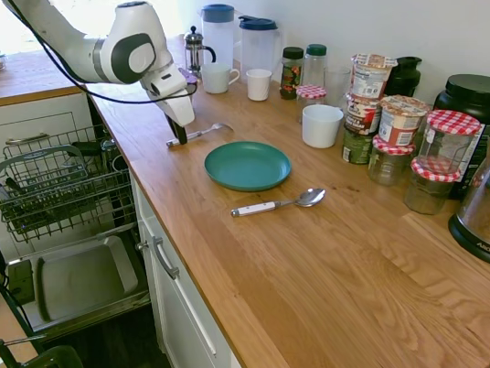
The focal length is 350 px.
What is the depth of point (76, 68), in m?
0.697
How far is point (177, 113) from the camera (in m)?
0.760
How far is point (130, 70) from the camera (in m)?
0.661
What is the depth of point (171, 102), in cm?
74.8
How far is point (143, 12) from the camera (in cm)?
68.2
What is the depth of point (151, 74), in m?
0.753
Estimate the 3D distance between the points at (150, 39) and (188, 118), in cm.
17.9
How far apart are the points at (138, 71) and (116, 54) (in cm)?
5.2
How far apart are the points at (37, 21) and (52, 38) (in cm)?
4.3
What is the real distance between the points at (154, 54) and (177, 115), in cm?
13.3
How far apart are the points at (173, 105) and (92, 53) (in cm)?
18.2
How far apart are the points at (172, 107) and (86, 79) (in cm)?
17.8
